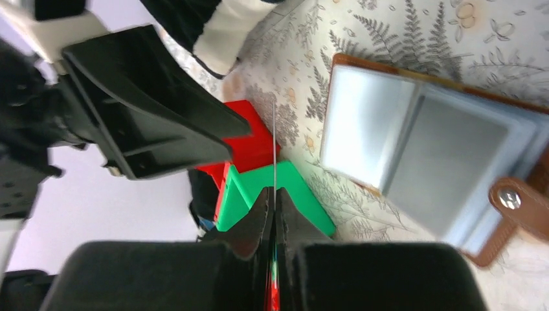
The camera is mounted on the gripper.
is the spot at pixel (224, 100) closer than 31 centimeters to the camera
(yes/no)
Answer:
No.
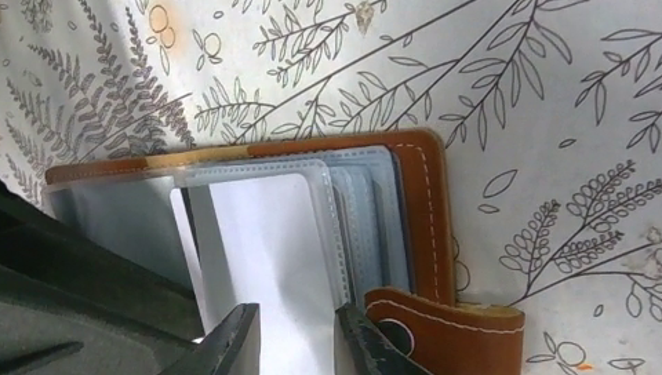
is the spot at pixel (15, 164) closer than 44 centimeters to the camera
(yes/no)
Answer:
Yes.
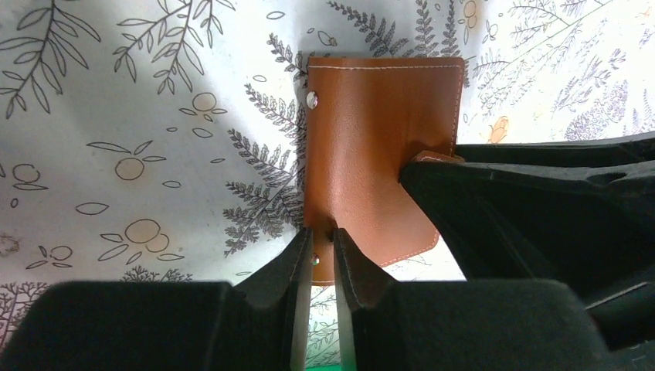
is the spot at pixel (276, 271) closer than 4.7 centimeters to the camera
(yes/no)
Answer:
No.
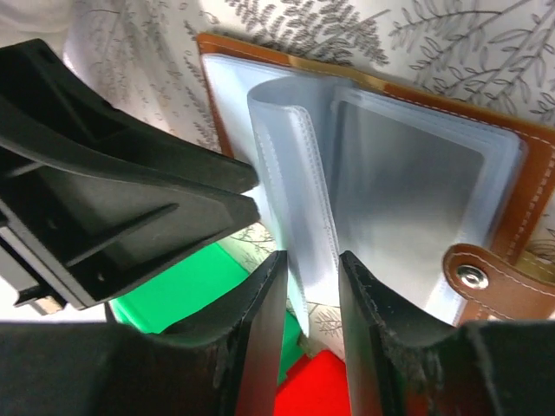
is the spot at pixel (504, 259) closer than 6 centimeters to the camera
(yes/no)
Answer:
No.
